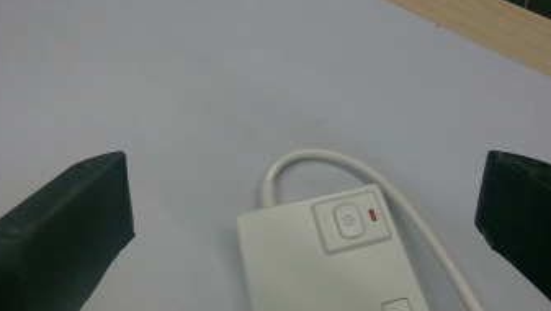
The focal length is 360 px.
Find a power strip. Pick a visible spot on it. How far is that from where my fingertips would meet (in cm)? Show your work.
Where the fingertips would meet: pixel (297, 161), depth ~ 11.2 cm
Power strip: pixel (331, 279), depth ~ 17.9 cm
Ahead = object depth - fingertip depth = 17.9 - 11.2 = 6.7 cm
Right of the fingertips ~ 2.2 cm
Down from the fingertips ~ 6.3 cm
Straight-line distance = sqrt(ahead**2 + right**2 + down**2) = sqrt(6.7**2 + 2.2**2 + 6.3**2) = 9.5 cm
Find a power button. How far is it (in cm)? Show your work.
Position in the image: (347, 218)
Opposite edges: (343, 203), (354, 236)
Size in the image = sqrt((354 - 343)**2 + (236 - 203)**2) = 35 px
Physical size ~ 1.8 cm
Depth = focal length * physical size / size in the image = 360 * 1.8 / 35 = 18.5 cm
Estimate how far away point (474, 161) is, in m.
0.237
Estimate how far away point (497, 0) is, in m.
0.337
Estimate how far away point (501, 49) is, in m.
0.305
